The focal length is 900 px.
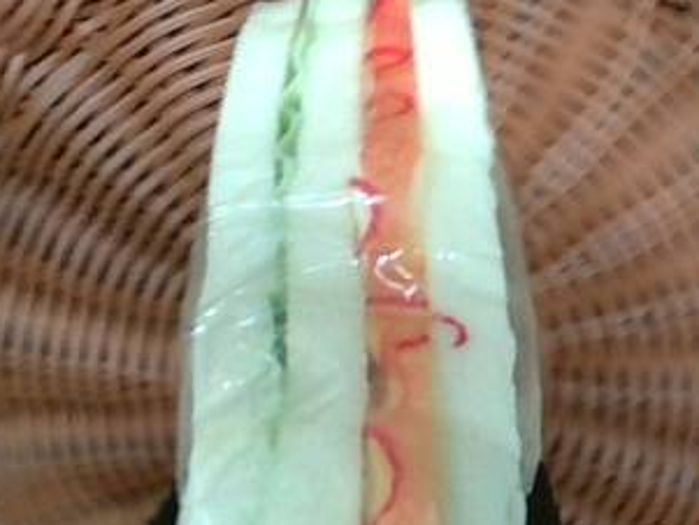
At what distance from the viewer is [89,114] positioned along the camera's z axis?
0.22 meters

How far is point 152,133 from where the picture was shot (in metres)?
0.22

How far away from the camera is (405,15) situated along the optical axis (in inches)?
6.73

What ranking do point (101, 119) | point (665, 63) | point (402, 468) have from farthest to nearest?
point (101, 119) → point (665, 63) → point (402, 468)

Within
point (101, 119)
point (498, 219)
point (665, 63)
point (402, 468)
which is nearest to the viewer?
point (402, 468)

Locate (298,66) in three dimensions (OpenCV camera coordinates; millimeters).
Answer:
(-9, -36, 166)

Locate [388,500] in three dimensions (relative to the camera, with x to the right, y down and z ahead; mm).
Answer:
(6, 33, 128)

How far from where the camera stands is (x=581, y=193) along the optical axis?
207 millimetres

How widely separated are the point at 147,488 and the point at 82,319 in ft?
0.15

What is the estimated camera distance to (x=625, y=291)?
20.9 centimetres

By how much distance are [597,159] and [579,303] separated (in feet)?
0.11

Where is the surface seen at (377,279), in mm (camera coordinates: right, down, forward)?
(5, 3, 143)

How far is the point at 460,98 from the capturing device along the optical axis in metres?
0.16

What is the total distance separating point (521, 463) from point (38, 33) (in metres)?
0.15

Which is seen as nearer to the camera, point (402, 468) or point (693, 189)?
point (402, 468)

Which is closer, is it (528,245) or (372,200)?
(372,200)

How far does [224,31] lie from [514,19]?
68 mm

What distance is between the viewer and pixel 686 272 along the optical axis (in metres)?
0.21

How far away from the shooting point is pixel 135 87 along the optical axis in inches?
8.58

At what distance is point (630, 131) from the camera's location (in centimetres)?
20.2

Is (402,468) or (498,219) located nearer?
(402,468)

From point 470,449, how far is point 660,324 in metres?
0.10

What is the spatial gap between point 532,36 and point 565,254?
0.169ft
